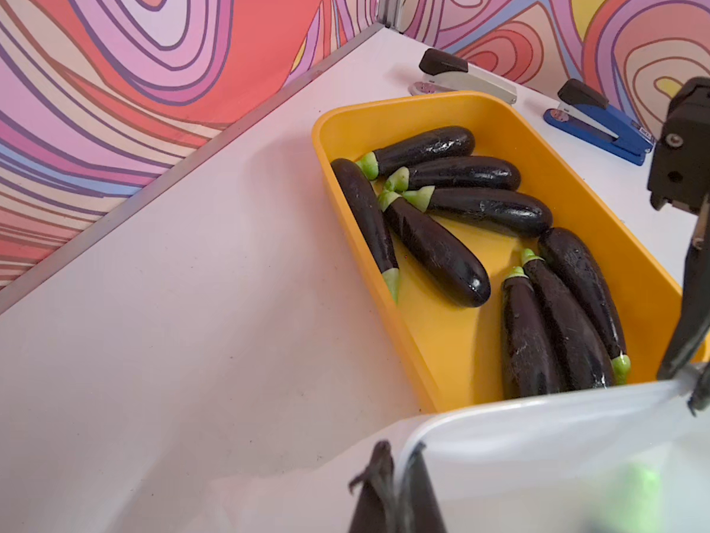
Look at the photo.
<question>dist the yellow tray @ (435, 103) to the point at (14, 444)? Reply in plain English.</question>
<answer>The distance is about 17.6 inches.</answer>
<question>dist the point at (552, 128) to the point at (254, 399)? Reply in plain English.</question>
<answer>The distance is about 20.5 inches.</answer>
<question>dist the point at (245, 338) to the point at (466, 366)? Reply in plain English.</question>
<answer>The distance is about 7.3 inches.</answer>
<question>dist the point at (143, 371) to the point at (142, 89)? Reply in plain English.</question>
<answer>The distance is about 9.8 inches.</answer>
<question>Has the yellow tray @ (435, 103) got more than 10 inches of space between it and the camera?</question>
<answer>yes</answer>
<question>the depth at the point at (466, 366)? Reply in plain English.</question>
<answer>13.2 inches, roughly.</answer>
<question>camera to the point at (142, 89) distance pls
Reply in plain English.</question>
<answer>The depth is 15.4 inches.</answer>
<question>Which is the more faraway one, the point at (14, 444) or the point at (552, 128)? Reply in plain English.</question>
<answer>The point at (552, 128) is further.</answer>
